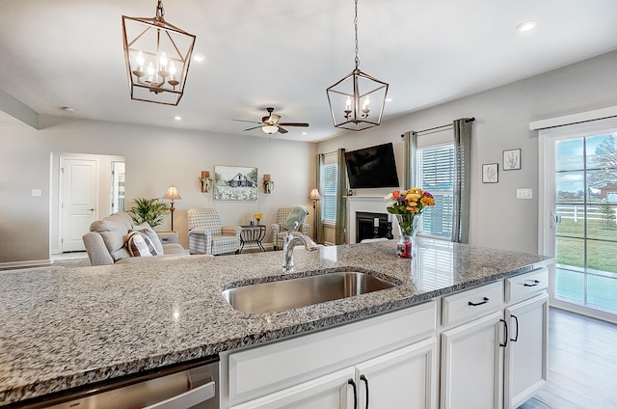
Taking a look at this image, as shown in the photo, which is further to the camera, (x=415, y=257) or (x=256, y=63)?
(x=256, y=63)

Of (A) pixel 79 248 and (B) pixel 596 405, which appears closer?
(B) pixel 596 405

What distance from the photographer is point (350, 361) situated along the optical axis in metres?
0.99

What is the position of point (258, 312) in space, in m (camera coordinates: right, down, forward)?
(-0.24, 0.53, 1.41)

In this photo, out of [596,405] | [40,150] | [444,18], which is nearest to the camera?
[596,405]

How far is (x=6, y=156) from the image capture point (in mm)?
4969

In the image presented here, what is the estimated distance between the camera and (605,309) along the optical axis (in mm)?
2982

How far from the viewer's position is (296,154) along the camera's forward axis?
7.50 meters

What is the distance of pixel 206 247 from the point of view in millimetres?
5277

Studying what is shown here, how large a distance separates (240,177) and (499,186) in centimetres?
513

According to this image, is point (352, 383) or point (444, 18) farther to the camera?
point (444, 18)

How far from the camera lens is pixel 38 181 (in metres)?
5.16

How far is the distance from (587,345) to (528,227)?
1.44 metres

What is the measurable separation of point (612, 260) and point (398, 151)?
3.18 metres

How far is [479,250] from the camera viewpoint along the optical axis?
2109 millimetres

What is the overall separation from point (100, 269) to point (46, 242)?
5318 mm

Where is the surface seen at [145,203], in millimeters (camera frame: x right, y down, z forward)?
(-3247, -29, 5707)

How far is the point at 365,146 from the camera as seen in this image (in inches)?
239

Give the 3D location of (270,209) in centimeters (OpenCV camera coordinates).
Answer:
(-95, 13, 718)

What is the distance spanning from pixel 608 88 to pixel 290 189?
5.78m

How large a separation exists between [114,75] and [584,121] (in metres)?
5.35

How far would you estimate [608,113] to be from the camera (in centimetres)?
286

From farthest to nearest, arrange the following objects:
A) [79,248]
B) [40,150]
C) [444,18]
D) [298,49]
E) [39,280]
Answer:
1. [79,248]
2. [40,150]
3. [298,49]
4. [444,18]
5. [39,280]
